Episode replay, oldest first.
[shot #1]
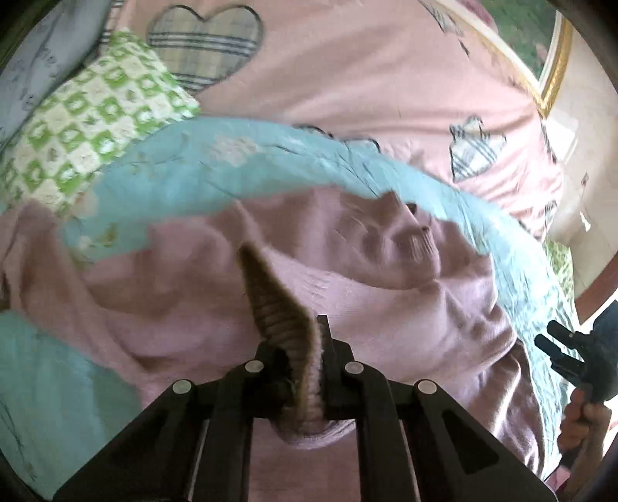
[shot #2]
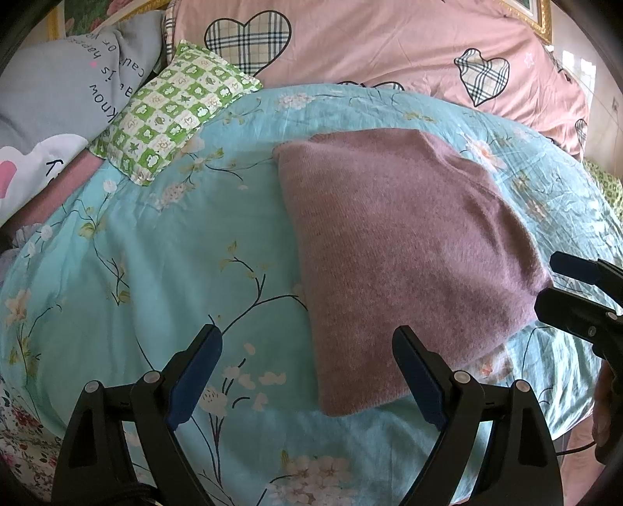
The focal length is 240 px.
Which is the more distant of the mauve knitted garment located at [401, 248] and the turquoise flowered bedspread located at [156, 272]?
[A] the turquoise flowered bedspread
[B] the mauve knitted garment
[A] the turquoise flowered bedspread
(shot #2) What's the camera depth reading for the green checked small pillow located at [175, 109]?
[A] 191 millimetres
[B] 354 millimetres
[B] 354 millimetres
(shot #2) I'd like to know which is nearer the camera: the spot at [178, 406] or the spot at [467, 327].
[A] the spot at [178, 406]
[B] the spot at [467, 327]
[A] the spot at [178, 406]
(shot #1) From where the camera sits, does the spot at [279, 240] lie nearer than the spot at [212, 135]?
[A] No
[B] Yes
[B] Yes
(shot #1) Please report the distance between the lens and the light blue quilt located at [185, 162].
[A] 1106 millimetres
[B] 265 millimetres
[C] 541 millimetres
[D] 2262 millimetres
[B] 265 millimetres
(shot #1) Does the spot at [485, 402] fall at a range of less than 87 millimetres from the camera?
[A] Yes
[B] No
[B] No
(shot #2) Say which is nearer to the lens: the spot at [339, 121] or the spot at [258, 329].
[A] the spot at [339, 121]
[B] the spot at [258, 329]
[B] the spot at [258, 329]
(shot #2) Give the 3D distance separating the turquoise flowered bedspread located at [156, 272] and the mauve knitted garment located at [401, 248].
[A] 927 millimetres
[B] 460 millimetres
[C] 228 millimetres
[C] 228 millimetres
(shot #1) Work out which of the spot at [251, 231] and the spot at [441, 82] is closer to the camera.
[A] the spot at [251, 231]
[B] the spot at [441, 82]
[A] the spot at [251, 231]
